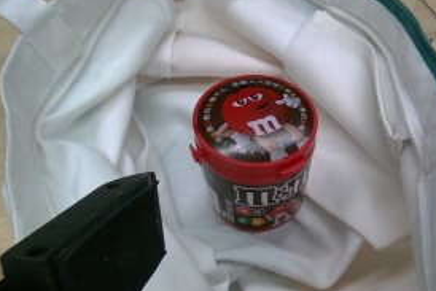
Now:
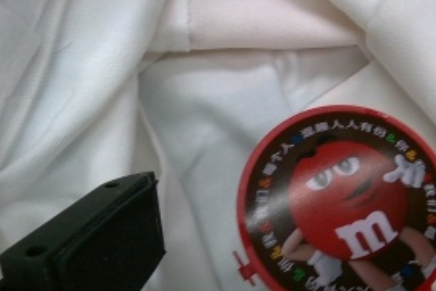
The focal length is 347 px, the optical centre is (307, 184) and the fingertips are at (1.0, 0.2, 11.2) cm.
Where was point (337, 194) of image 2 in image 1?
[249, 108]
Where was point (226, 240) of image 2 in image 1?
[189, 197]
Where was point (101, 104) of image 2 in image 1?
[111, 89]
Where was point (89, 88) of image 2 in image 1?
[107, 79]
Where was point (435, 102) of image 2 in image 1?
[328, 99]
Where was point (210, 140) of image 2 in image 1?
[181, 135]
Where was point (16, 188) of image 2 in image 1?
[56, 128]
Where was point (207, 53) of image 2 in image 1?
[183, 81]
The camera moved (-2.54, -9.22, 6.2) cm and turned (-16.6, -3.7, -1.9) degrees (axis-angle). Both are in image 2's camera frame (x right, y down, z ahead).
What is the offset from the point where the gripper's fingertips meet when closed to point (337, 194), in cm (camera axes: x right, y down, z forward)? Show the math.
Match in image 1: (249, 108)
Lens distortion: small
With the camera's turn undone = (249, 108) rotated by (16.6, 3.7, 1.9) degrees = (271, -9)
Disparity in y = -9 - 194 = -203 px
Pixels from centre = -9 - 184 = -193 px
Depth = (focal length * move down - pixels from centre * move ahead) / disparity = (347 * (-9.22) - (-193) * 6.2) / (-203) = (-3199.34 - (-1196.6)) / (-203) = -2002.74 / (-203) = 9.9 cm
Right of the camera = (x - centre x) * depth / focal length = (337 - 307) * 9.9 / 347 = 0.9 cm
Down from the camera = (y - centre y) * depth / focal length = (194 - 184) * 9.9 / 347 = 0.3 cm
Offset = (right, down, depth) - fingertips = (0.9, 0.3, 9.9) - (1.0, 0.2, 11.2) = (-0.1, 0.1, -1.3) cm
Between the fingers? yes
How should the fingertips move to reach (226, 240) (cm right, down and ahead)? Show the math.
Match in image 1: (189, 197)
Lens distortion: small
With the camera's turn undone = (189, 197) rotated by (16.6, 3.7, 1.9) degrees = (211, 92)
Disparity in y = 92 - 240 = -148 px
Pixels from centre = 92 - 184 = -92 px
Depth = (focal length * move down - pixels from centre * move ahead) / disparity = (347 * (-9.22) - (-92) * 6.2) / (-148) = (-3199.34 - (-570.4)) / (-148) = -2628.94 / (-148) = 17.8 cm
Right of the camera = (x - centre x) * depth / focal length = (226 - 307) * 17.8 / 347 = -4.2 cm
Down from the camera = (y - centre y) * depth / focal length = (240 - 184) * 17.8 / 347 = 2.9 cm
Offset = (right, down, depth) - fingertips = (-4.2, 2.9, 17.8) - (1.0, 0.2, 11.2) = (-5.2, 2.7, 6.6) cm
Between the fingers? no
